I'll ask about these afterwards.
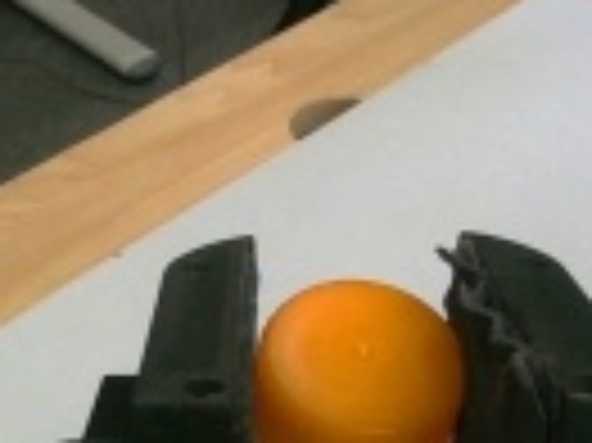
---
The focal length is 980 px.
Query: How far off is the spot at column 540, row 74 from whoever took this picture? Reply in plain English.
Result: Its depth is about 19.7 in.
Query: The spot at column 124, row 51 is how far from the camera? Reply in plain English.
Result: The spot at column 124, row 51 sits about 64.8 in away.
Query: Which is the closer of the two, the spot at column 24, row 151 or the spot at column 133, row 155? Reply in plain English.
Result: I'd say the spot at column 133, row 155.
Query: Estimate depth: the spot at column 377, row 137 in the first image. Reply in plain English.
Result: The camera is 18.0 in from the spot at column 377, row 137 in the first image.
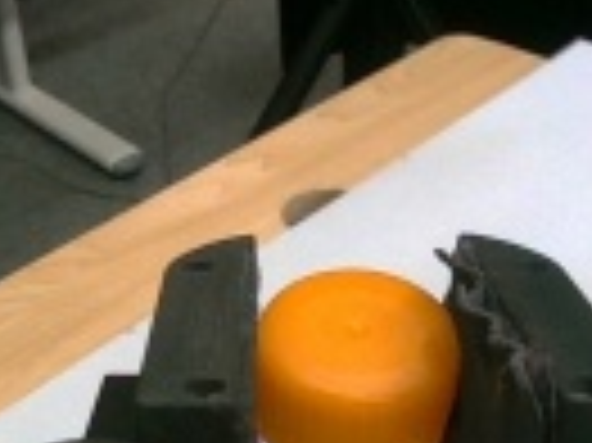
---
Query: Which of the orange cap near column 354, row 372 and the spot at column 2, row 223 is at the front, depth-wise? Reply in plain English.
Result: Going with the orange cap near column 354, row 372.
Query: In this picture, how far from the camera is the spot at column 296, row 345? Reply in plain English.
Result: About 3.6 in.
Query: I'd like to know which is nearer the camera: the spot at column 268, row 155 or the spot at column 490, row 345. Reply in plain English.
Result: The spot at column 490, row 345 is nearer.
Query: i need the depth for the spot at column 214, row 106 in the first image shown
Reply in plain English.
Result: Roughly 20.2 in from the viewpoint.
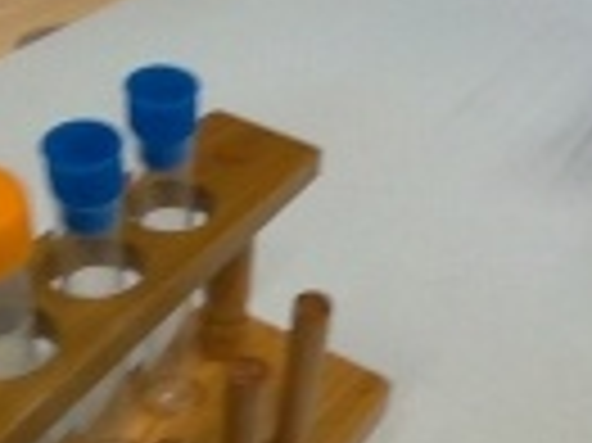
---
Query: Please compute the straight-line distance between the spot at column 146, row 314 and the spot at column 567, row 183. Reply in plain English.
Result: 10.4 in
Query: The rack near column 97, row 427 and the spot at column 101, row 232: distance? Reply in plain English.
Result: My estimate is 3.2 in.
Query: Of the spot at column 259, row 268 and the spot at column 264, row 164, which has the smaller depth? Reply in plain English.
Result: The nearer one is the spot at column 264, row 164.
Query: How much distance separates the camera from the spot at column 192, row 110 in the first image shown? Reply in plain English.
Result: Estimated at 20.2 in.
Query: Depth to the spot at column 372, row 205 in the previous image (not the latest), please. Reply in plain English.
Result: Depth: 20.4 in.
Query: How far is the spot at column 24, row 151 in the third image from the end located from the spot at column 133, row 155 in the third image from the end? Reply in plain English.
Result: I'd say 42.4 in.
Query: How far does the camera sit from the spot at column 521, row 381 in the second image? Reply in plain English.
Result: The depth is 3.0 in.
